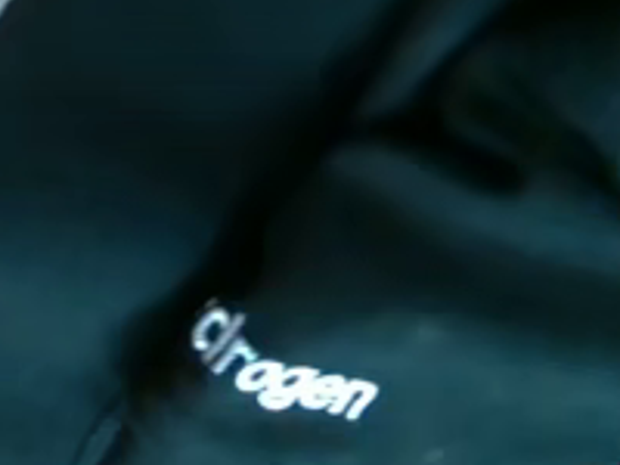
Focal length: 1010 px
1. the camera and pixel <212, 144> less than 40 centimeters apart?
yes
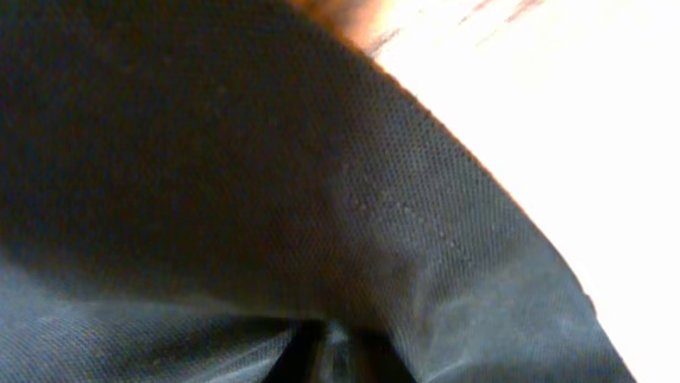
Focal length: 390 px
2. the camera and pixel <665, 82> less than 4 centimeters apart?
no
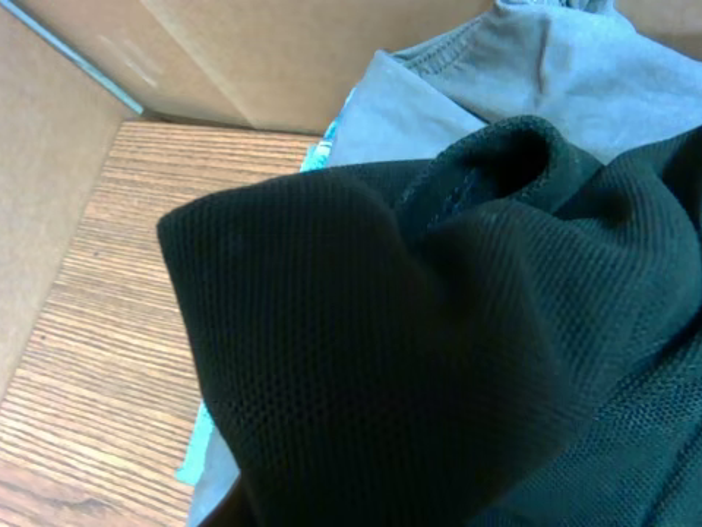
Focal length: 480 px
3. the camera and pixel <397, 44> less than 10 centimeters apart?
no
